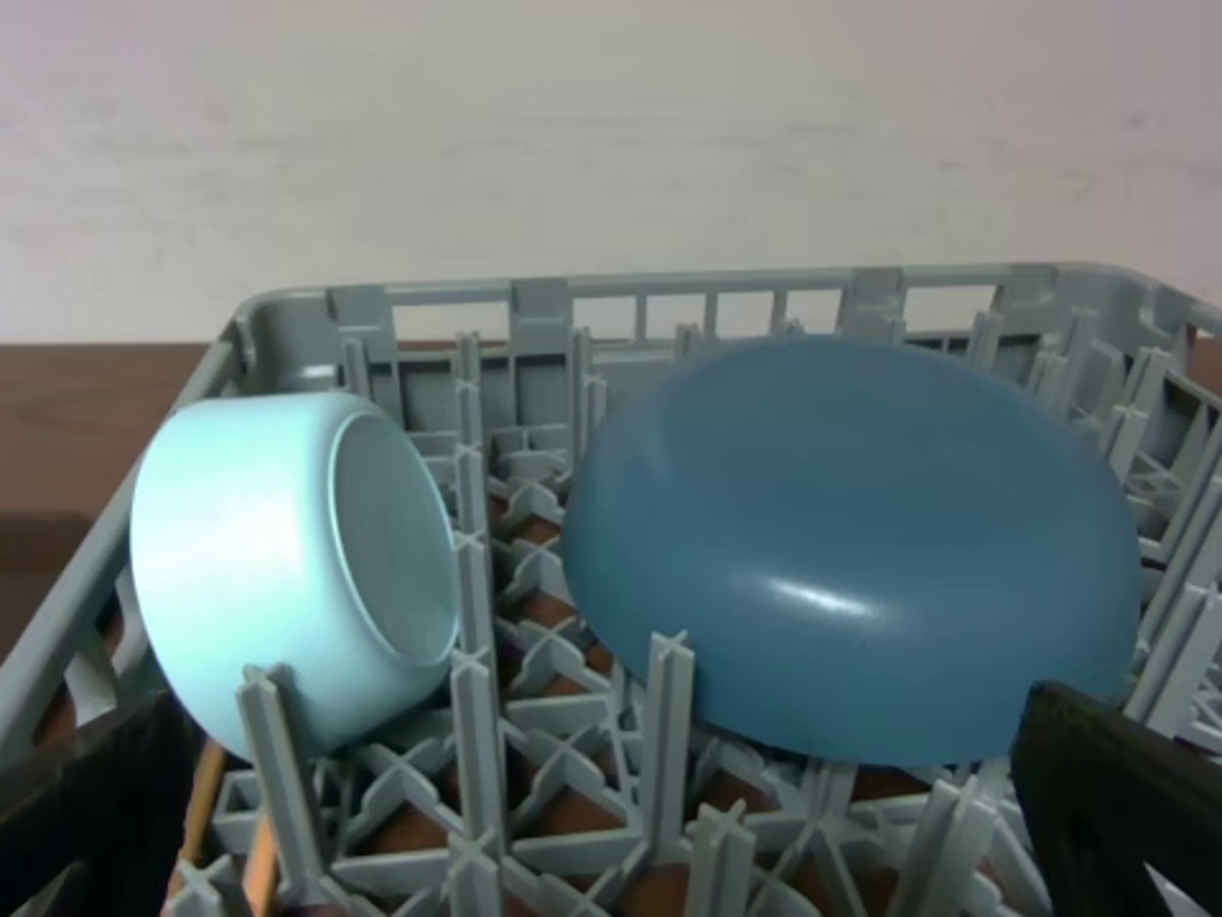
Ignore everything else; how wide is the blue plate at (843, 513)?
175mm
Report the depth value at the blue plate at (843, 513).
241mm
